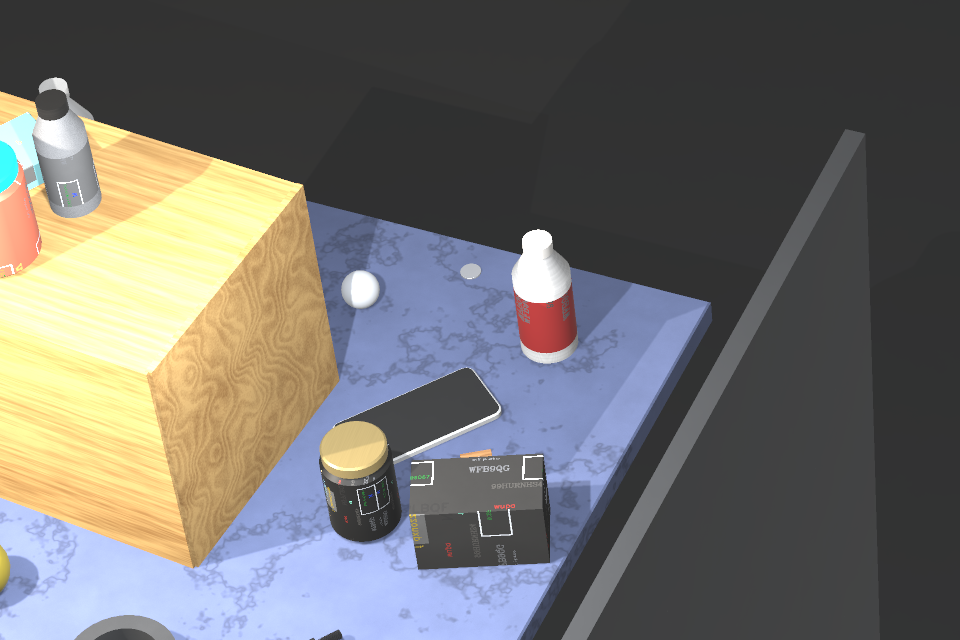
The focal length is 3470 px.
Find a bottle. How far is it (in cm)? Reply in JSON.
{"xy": [544, 300], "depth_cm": 345.0}
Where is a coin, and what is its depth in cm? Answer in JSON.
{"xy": [470, 271], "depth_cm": 361.5}
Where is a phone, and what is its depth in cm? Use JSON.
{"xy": [432, 413], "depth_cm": 346.9}
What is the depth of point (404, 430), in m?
3.456
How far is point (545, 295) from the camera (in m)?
3.445
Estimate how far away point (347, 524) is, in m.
3.347
